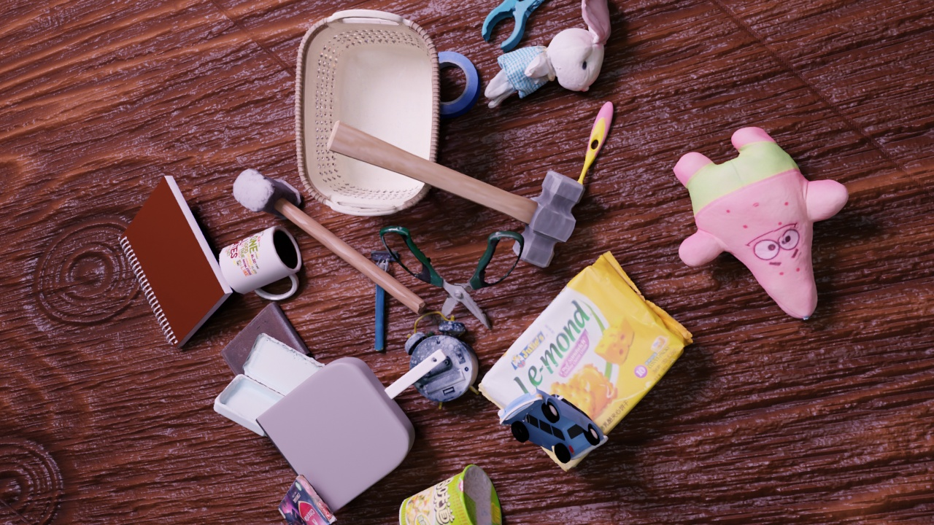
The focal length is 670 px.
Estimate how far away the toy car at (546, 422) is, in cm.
75.5
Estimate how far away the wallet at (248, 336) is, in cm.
99.6
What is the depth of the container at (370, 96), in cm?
88.3
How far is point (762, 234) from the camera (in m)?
0.742
